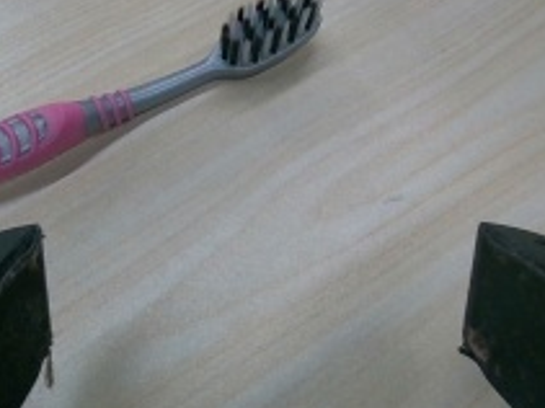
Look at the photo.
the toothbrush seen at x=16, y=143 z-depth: 5.0 inches.
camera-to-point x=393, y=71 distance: 6.2 inches.
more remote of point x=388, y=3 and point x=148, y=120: Point x=388, y=3.
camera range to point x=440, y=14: 6.6 inches.
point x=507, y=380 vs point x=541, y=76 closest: Point x=507, y=380.
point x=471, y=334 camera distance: 4.2 inches.
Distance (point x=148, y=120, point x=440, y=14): 3.5 inches.
